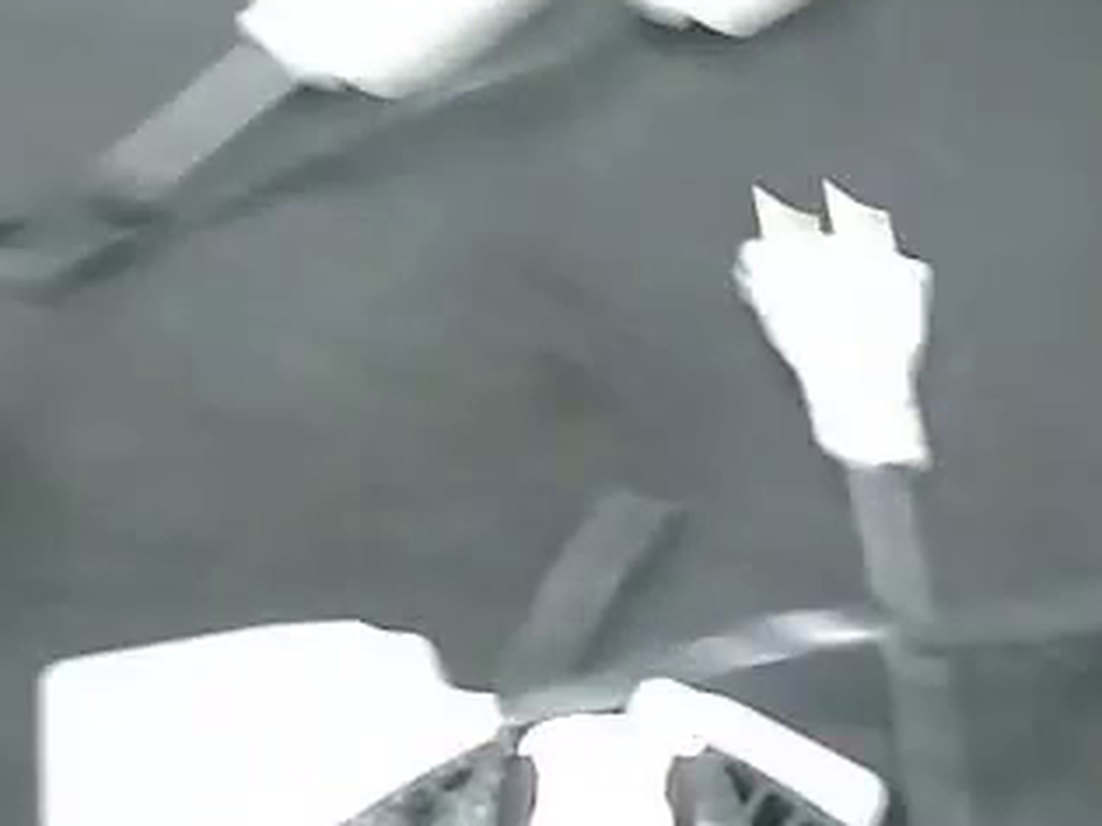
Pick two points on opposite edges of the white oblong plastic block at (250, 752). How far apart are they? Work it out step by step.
Real size ~ 6.3 cm
Edge pixels: (45, 788), (497, 711)
Size in the image = sqrt((497 - 45)**2 + (788 - 711)**2) = 459 px
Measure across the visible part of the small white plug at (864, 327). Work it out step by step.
Real size ~ 2.7 cm
Edge pixels: (764, 327), (925, 327)
Size in the image = 925 - 764 = 161 px
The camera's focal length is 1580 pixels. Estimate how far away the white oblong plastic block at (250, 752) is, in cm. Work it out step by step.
Depth = focal length * real size / size in the image = 1580 * 6.3 / 459 = 21.7 cm
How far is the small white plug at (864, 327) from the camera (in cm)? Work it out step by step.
Depth = focal length * real size / size in the image = 1580 * 2.7 / 161 = 26.5 cm
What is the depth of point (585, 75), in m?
0.298
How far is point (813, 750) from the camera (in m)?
0.226
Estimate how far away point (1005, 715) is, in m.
0.233
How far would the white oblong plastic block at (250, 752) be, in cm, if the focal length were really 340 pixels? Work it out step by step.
Depth = focal length * real size / size in the image = 340 * 6.3 / 459 = 4.7 cm
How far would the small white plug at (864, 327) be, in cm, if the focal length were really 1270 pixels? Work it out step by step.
Depth = focal length * real size / size in the image = 1270 * 2.7 / 161 = 21.3 cm
